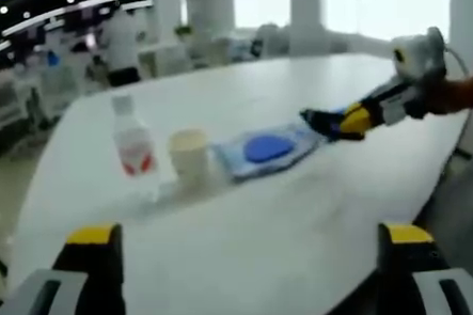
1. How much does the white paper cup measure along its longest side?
I'd guess 10.0 cm.
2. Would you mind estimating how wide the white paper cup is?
roughly 5.6 cm
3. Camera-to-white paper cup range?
It's 35.0 cm away.
